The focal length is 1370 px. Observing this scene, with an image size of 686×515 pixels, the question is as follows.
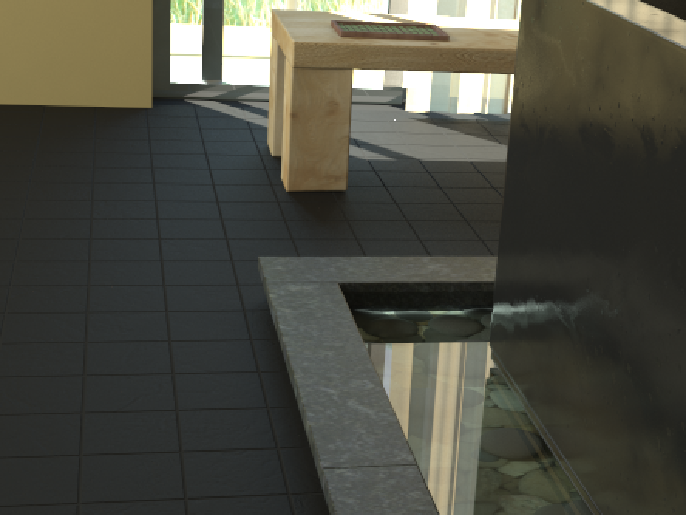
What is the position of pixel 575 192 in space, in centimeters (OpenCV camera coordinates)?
(36, -10, 209)

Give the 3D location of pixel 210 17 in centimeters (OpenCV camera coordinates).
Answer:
(-43, -79, 460)

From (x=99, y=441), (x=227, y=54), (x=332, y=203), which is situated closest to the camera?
(x=99, y=441)

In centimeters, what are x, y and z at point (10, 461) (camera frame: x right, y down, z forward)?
(-51, 32, 217)

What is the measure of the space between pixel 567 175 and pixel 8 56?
2683mm

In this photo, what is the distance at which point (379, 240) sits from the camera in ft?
10.9

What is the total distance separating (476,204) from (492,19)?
740 mm

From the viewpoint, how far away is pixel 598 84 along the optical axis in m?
1.99

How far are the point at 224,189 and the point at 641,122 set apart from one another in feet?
6.45

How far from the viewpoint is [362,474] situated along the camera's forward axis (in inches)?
78.9

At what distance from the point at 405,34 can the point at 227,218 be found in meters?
0.72

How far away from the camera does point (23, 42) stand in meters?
4.36

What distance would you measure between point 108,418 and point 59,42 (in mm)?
2312

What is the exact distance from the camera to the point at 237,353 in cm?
261

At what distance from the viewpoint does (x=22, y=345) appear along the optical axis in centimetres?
260

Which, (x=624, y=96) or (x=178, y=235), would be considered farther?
(x=178, y=235)

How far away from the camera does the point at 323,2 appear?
4636 mm

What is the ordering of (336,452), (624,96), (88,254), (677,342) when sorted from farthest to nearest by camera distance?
(88,254), (336,452), (624,96), (677,342)

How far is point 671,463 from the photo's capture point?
5.64 feet

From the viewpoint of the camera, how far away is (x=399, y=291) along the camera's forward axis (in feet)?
9.21

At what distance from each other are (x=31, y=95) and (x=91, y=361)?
207 cm

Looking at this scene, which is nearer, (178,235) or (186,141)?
(178,235)

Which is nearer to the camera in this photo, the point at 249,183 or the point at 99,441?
the point at 99,441
